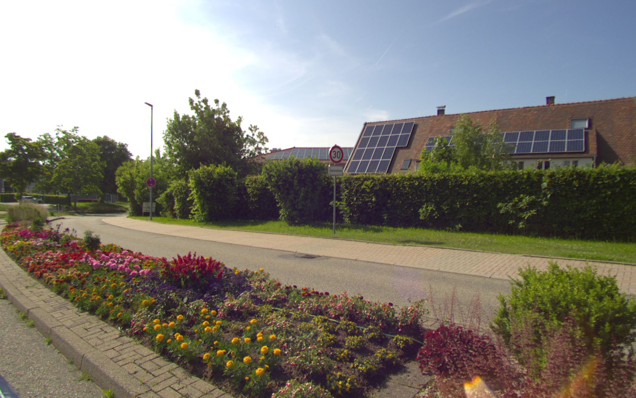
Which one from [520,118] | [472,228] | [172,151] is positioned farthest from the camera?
[520,118]

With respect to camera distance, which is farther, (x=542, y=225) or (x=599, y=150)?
(x=599, y=150)

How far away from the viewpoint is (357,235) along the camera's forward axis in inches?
498

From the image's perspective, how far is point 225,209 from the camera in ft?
66.3

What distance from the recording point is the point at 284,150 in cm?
6209

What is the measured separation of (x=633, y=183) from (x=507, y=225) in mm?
3502

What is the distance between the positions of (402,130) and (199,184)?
23.7 metres

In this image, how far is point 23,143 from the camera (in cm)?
4243

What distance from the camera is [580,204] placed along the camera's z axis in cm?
1216

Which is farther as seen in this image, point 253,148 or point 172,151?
point 253,148

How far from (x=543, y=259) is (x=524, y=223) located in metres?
4.57

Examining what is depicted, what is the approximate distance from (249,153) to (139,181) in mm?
13698

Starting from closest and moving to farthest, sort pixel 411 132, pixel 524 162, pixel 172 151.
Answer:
pixel 172 151
pixel 524 162
pixel 411 132

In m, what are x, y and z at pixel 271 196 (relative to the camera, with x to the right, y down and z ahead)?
(-2.38, -0.11, 19.43)

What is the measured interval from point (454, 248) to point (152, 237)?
38.1ft

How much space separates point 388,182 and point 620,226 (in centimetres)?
745

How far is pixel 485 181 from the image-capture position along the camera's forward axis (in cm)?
1368

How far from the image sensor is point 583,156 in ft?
87.5

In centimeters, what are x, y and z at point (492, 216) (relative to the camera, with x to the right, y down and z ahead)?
(602, 58, 1369)

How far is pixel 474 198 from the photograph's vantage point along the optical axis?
13.9m

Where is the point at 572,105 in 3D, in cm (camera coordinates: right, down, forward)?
(1976, -714, 3097)

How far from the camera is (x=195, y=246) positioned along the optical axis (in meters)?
12.0

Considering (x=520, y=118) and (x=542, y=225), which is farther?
(x=520, y=118)
